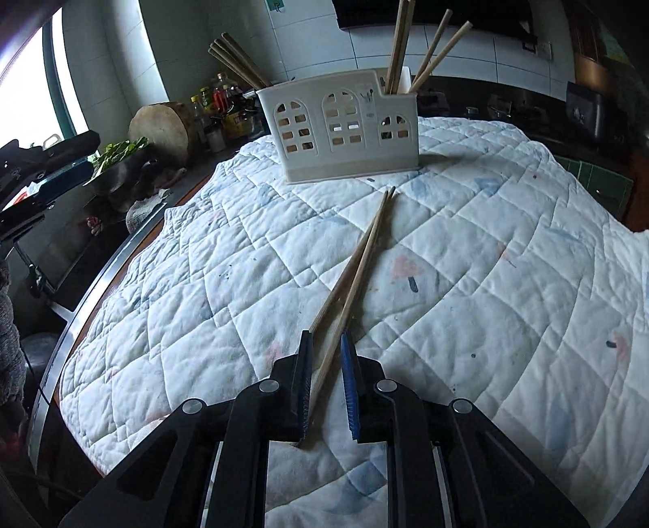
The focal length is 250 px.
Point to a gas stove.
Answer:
(499, 109)

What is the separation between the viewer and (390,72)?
0.645 ft

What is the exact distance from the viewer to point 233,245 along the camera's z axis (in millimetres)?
260

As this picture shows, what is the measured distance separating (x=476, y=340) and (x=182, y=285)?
0.265m

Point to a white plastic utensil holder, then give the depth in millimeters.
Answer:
(344,130), 266 millimeters

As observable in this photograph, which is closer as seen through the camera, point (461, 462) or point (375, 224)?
point (461, 462)

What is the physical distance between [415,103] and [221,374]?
34.3cm

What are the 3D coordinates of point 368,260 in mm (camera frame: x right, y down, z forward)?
(35, -13, 194)

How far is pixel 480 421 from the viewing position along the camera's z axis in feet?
0.180

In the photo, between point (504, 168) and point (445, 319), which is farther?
point (504, 168)

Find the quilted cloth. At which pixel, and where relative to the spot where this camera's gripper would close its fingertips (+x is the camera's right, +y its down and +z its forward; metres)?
(486, 252), offset (0.136, -0.057, 0.047)

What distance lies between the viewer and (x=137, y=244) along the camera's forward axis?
0.405 m

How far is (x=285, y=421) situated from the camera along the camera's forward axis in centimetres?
6.6

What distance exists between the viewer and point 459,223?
0.208 meters

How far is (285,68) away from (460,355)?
1.268 meters

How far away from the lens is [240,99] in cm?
70.6

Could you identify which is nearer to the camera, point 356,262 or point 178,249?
point 356,262

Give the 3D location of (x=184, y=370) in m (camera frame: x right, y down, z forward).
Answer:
(-0.107, 0.072, 0.161)

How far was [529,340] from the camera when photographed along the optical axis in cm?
11.8

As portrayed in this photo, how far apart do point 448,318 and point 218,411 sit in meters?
0.141
